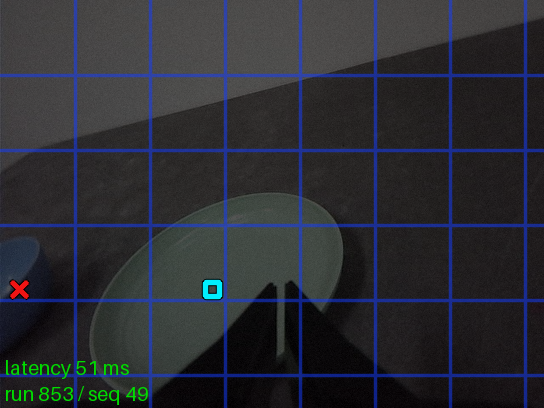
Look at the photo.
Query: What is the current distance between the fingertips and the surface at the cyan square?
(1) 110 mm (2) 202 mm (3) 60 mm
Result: 2
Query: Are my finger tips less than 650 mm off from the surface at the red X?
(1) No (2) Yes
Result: 2
